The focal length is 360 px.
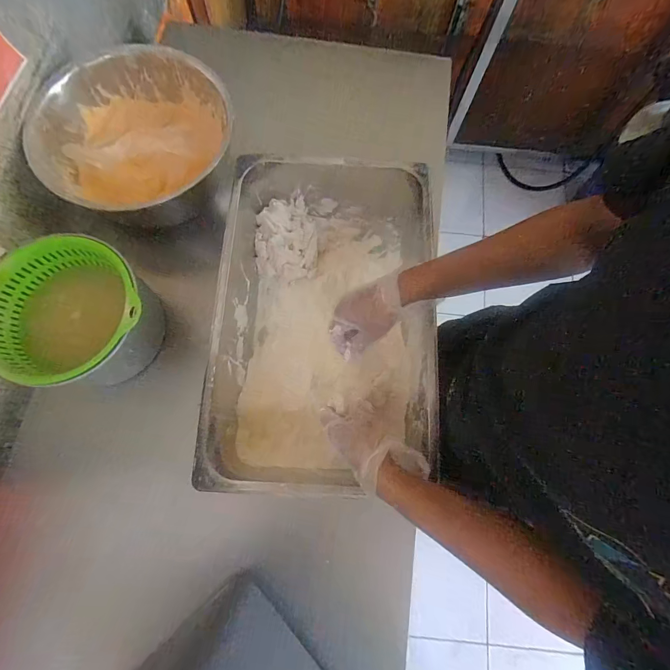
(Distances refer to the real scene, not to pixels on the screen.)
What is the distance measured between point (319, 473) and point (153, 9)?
4.574 ft

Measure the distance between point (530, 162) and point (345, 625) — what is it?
191.7 cm

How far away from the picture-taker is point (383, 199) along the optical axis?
68.5cm

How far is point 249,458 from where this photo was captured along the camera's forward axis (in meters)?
0.58

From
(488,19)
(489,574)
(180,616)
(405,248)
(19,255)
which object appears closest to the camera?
(489,574)

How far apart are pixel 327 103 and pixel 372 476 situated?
110.9 cm

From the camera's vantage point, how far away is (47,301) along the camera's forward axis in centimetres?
58.3

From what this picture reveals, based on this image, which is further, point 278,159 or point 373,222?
point 373,222

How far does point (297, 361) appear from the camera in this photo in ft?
2.12

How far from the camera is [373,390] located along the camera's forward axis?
0.58m

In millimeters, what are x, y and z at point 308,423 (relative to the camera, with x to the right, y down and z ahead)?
(-46, 154, 622)

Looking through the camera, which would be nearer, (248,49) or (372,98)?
(248,49)

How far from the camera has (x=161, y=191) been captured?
74.2 cm

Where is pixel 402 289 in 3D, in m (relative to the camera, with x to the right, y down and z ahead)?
(0.091, -0.062, 0.480)

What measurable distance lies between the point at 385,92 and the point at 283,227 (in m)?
0.83

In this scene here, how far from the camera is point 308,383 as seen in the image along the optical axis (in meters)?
0.61

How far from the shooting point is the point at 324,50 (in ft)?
3.00

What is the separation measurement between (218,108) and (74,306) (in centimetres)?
46.5

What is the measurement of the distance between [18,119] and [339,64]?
29.09 inches

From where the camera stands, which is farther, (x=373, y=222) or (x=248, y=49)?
(x=248, y=49)

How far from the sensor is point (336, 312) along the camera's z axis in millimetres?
502

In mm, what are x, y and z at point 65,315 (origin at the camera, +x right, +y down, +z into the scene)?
(-443, -33, 587)

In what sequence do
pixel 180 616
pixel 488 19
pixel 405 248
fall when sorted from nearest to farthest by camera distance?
1. pixel 405 248
2. pixel 180 616
3. pixel 488 19
